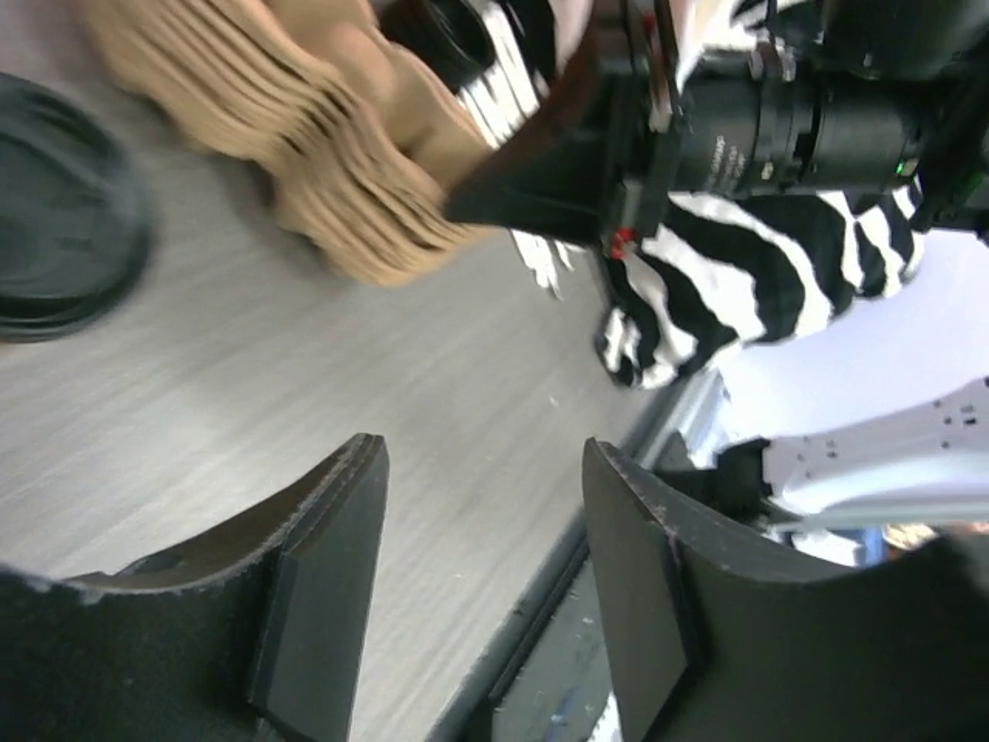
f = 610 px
Say the depth of the black lid at (x=73, y=200). -> 19.8 cm
If I wanted my jaws lined up with the black lid at (x=73, y=200), how far would I slide sideways? -> Left by 13.5 cm
